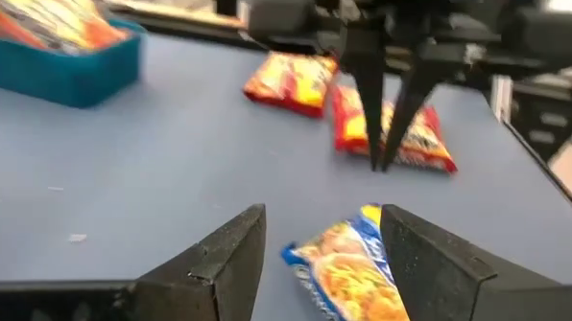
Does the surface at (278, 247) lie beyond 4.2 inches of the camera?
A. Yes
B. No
A.

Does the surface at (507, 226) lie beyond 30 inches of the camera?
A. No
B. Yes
A.

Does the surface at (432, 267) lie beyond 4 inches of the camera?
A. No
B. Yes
A.

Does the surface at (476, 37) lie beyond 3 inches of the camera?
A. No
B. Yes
B.

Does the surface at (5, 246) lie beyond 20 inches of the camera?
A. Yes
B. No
B.

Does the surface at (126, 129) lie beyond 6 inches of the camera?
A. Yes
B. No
A.

